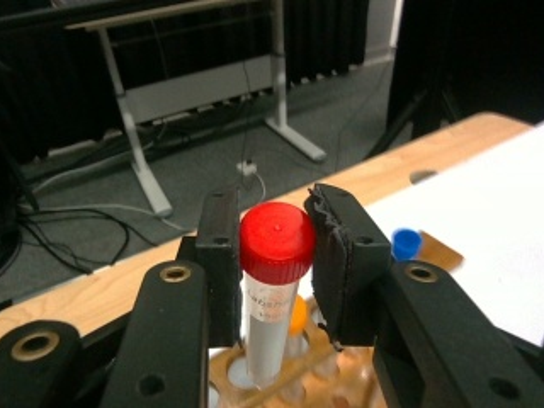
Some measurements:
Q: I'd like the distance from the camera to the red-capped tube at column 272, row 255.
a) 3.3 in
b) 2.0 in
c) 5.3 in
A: a
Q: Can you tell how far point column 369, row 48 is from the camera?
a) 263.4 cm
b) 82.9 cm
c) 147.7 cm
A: a
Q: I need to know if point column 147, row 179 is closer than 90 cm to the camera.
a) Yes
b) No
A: b
